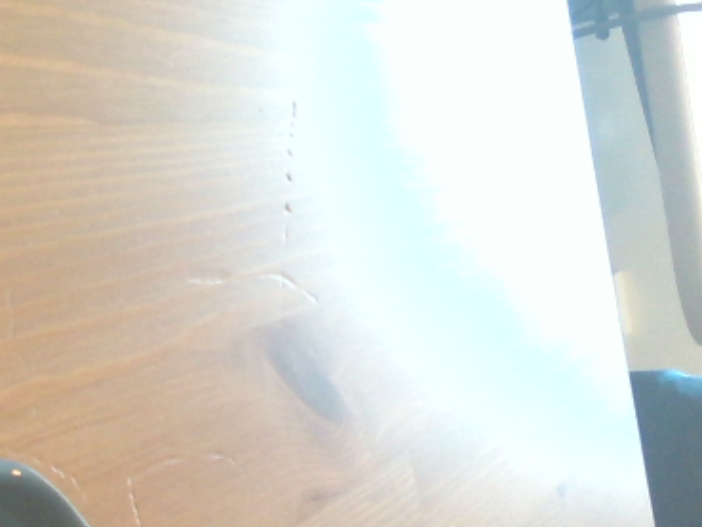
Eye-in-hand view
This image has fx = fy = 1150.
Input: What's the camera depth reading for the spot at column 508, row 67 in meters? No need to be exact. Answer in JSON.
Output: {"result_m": 0.45}
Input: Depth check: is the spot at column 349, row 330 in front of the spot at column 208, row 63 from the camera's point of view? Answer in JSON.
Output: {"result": false}
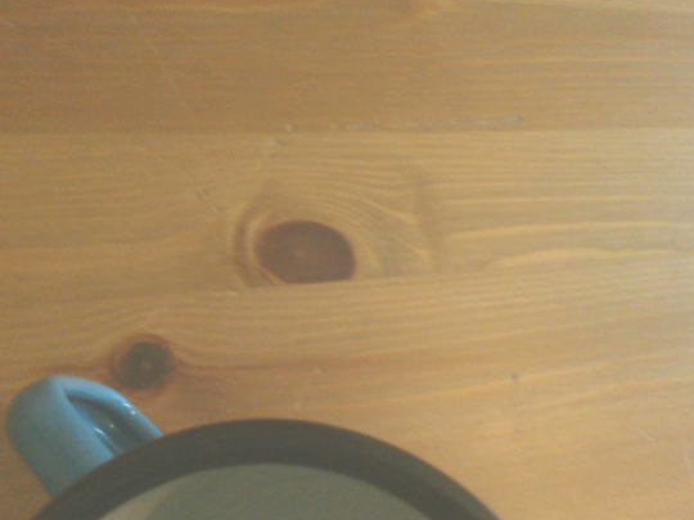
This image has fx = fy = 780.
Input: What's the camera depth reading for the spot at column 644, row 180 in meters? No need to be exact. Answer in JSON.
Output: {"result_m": 0.29}
